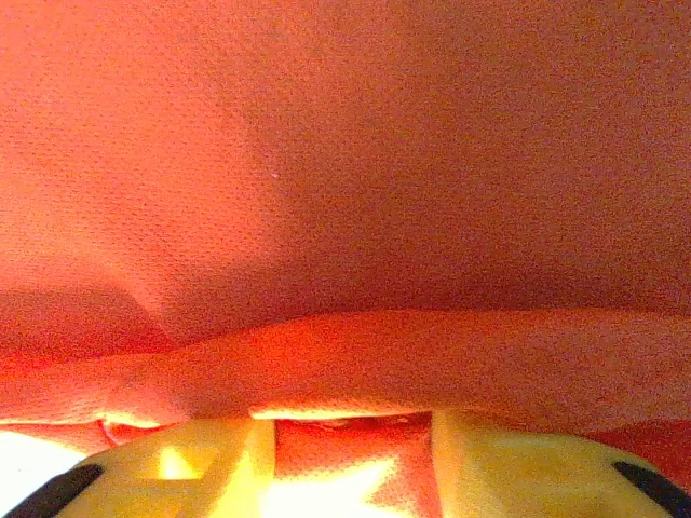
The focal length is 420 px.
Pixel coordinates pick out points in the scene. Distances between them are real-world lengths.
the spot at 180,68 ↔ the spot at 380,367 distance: 7.1 cm
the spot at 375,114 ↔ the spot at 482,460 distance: 6.3 cm
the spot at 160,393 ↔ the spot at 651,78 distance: 11.0 cm
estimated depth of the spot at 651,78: 7.0 cm
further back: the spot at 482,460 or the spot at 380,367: the spot at 380,367
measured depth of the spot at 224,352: 9.3 cm
